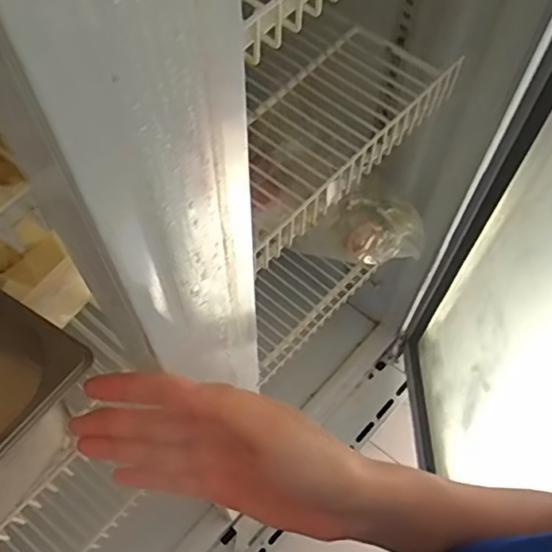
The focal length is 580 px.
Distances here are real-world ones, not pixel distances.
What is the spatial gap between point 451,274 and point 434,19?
35.6 centimetres

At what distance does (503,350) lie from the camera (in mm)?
688

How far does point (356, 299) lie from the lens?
3.428ft

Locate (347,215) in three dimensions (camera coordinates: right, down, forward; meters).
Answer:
(0.082, -0.065, 0.698)

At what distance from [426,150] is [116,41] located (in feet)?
1.93

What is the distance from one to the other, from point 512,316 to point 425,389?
327 mm

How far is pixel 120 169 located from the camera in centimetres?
20.0

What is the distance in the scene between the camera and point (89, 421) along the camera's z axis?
1.053ft

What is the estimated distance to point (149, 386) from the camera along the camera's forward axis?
29.6 centimetres

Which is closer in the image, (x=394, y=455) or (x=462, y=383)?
(x=462, y=383)

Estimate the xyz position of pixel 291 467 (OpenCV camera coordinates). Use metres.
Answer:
(0.008, 0.093, 0.271)

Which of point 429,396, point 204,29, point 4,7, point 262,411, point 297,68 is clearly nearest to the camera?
point 4,7

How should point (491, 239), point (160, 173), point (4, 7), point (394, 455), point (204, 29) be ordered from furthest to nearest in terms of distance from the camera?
point (394, 455), point (491, 239), point (160, 173), point (204, 29), point (4, 7)

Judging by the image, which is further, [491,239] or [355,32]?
[491,239]

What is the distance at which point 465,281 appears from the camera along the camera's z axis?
0.79 metres

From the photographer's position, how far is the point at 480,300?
734mm

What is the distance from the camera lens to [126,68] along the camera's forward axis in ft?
0.59

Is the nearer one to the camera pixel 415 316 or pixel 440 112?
pixel 440 112

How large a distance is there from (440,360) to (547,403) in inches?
9.02

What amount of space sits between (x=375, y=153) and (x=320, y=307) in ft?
0.83

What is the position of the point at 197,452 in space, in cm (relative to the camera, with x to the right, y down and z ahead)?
(-4.3, 9.7, 30.5)

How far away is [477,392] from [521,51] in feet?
1.29

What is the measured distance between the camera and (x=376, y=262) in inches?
28.67
